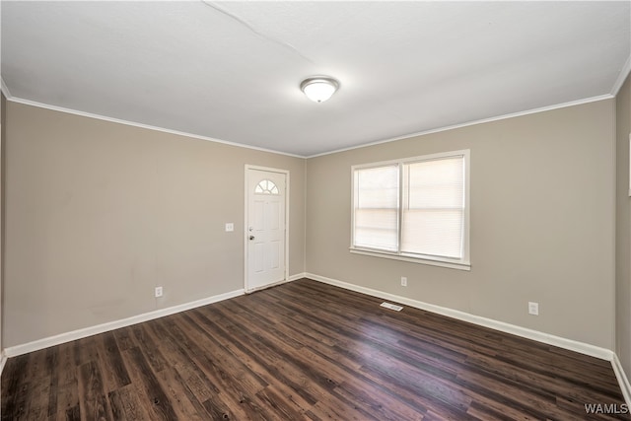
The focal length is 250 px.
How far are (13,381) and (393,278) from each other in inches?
162

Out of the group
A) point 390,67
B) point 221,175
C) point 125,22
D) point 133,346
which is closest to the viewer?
point 125,22

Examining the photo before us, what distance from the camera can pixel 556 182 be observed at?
2639mm

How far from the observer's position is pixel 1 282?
7.68ft

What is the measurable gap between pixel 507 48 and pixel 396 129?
5.82 feet

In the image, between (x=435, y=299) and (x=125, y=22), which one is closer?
(x=125, y=22)

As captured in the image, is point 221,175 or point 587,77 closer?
point 587,77

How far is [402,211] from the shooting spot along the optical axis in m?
3.78

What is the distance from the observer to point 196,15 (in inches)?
55.3

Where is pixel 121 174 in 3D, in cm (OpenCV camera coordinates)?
(-235, -44, 308)

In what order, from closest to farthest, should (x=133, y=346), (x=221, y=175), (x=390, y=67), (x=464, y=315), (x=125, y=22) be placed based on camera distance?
(x=125, y=22)
(x=390, y=67)
(x=133, y=346)
(x=464, y=315)
(x=221, y=175)

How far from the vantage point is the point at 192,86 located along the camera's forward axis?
2.22 m

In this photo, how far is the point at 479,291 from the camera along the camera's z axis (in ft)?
10.1

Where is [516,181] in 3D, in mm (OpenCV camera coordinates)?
(2264, -323, 2863)

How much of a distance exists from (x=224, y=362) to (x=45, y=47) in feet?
9.04

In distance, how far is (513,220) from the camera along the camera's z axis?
114 inches

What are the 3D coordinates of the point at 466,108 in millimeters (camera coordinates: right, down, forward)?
(1628, -1092, 2729)

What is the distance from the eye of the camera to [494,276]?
300 cm

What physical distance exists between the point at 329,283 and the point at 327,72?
3.69 m

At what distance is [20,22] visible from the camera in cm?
144

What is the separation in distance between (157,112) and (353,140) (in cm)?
265

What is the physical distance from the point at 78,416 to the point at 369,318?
9.14 feet

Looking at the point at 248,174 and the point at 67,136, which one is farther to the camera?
the point at 248,174
